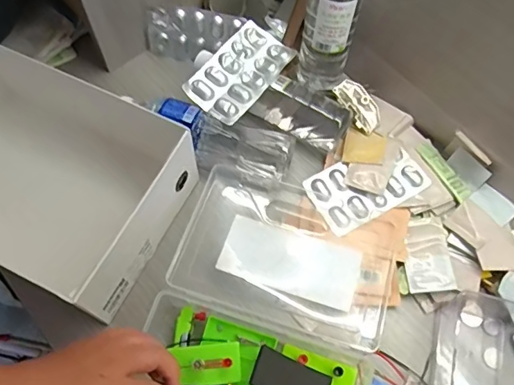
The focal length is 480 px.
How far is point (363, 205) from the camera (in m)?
0.57
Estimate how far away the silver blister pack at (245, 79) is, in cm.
59.8
